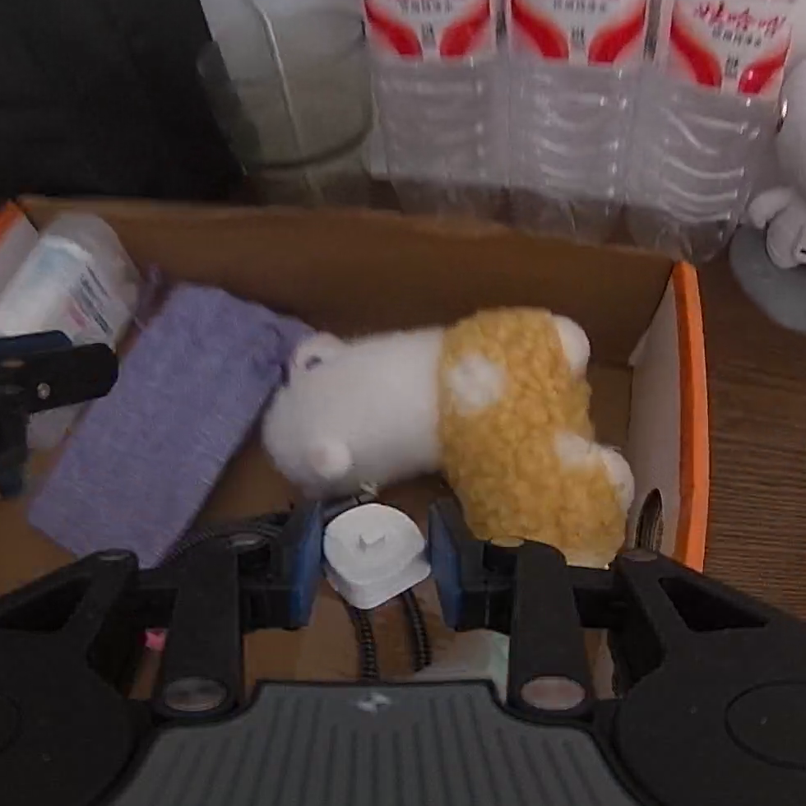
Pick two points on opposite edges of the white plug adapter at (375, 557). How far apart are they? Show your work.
Actual span ~ 2.1 cm
Edges: (348, 510), (397, 596)
Span in pixels = sqrt((397 - 348)**2 + (596 - 510)**2) = 99 px
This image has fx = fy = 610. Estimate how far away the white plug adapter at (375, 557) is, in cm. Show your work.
Distance = focal length * actual span / span in pixels = 610 * 2.1 / 99 = 12.9 cm
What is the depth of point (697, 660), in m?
0.057
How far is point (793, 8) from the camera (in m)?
0.166
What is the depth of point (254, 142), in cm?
27.2
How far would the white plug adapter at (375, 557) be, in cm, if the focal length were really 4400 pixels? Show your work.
Distance = focal length * actual span / span in pixels = 4400 * 2.1 / 99 = 93.3 cm
